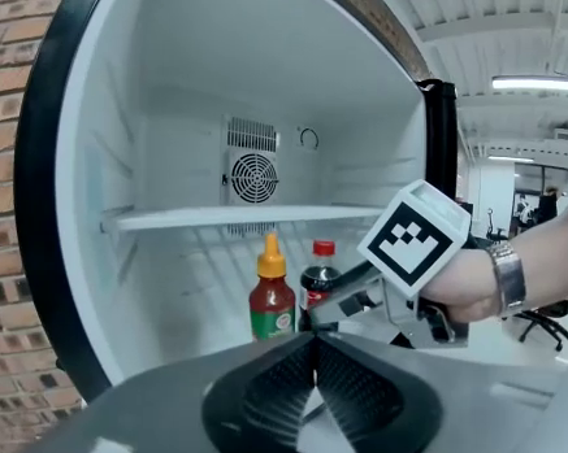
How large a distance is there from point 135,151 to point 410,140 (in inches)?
15.28

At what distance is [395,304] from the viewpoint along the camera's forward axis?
0.148m

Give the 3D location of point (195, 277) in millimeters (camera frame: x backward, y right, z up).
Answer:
(-291, -139, -77)

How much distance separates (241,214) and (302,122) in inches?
11.85

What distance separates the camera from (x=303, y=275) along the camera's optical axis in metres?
0.260

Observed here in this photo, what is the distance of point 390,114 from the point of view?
0.935ft

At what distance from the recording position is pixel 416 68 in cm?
114.5

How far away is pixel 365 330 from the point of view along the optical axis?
30.5 centimetres

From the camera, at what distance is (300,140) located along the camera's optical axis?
0.371 meters

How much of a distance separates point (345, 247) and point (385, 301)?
0.245 metres

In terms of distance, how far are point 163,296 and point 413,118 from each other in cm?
47.5

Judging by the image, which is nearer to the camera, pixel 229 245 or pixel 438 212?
pixel 438 212

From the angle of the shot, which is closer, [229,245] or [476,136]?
[229,245]

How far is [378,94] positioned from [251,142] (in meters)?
0.217

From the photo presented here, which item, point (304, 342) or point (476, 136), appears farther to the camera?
point (476, 136)

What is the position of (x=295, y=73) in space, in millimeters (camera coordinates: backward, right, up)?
(-226, 11, 203)

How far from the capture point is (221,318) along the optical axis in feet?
1.043

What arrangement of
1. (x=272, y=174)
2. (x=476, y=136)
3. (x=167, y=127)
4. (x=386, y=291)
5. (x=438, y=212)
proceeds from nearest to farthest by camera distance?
(x=438, y=212) → (x=386, y=291) → (x=167, y=127) → (x=272, y=174) → (x=476, y=136)

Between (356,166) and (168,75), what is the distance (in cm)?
33.7

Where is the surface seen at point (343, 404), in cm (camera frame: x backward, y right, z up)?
(-7.2, 2.7, -8.7)

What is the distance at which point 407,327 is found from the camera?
0.540 feet

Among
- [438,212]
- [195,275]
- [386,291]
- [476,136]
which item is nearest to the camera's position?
[438,212]

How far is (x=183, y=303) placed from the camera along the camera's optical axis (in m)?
0.281
